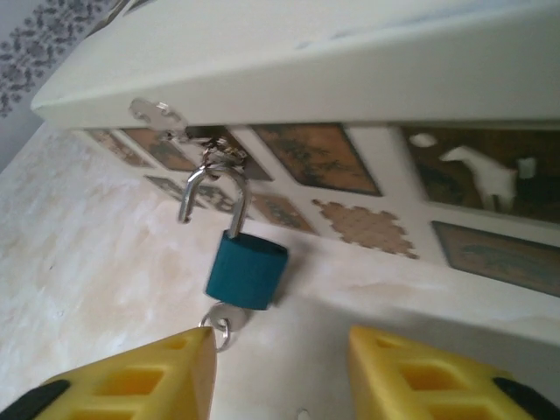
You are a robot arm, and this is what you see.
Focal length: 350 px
The z-distance from the camera to point (372, 192) is 8.4 cm.
Seen from the camera, point (219, 126) lies at a depth of 8.9 cm.
Of point (243, 117) and point (97, 329), the camera is closer to point (243, 117).
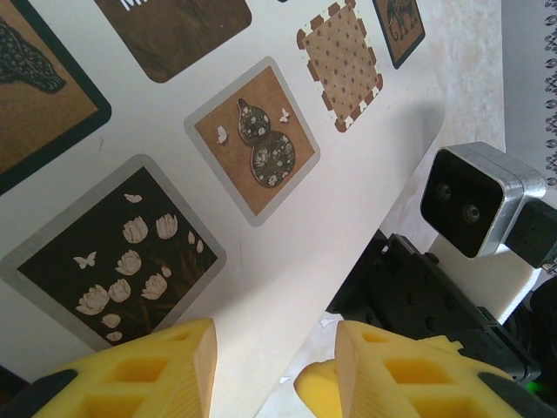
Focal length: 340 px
The z-distance from the camera to point (139, 328) is 8.3 cm.
Seen from the camera, point (278, 192) lies at a depth of 11.0 cm.
Of point (104, 281) and point (415, 70), the camera is closer to point (104, 281).
